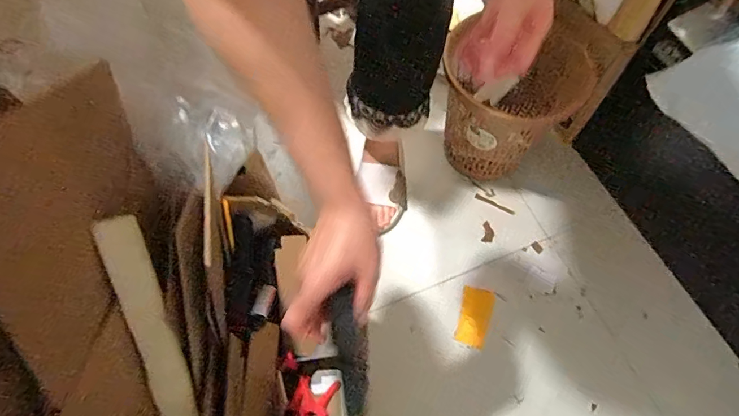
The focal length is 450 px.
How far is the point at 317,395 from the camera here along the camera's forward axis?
0.726m

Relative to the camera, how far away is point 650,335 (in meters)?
0.875

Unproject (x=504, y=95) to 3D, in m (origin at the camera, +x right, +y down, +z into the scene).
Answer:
(0.280, -0.234, 0.928)

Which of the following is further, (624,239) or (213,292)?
(624,239)

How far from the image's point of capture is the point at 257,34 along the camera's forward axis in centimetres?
32.9

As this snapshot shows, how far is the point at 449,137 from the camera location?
0.972m

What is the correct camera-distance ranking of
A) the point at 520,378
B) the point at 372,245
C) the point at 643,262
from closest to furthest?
the point at 372,245, the point at 520,378, the point at 643,262

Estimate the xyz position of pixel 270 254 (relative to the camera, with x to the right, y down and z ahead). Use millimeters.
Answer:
(-162, 76, 734)

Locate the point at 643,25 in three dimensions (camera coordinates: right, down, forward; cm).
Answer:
(46.0, -30.7, 75.0)

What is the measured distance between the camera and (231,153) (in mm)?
643

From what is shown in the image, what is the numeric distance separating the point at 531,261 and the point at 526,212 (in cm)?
11.6

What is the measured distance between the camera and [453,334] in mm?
872

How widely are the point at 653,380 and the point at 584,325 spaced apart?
0.501 ft

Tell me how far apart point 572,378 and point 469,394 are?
199 mm

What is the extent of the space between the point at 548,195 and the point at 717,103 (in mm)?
398

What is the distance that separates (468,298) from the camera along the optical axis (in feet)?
2.969

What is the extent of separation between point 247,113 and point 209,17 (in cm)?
33.4

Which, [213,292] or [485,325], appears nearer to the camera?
[213,292]

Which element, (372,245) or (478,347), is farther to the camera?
(478,347)

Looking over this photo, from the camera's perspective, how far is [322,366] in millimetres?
746

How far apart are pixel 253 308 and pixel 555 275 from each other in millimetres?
605

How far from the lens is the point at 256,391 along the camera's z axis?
0.671 meters

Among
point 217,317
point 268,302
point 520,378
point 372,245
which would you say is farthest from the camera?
point 520,378
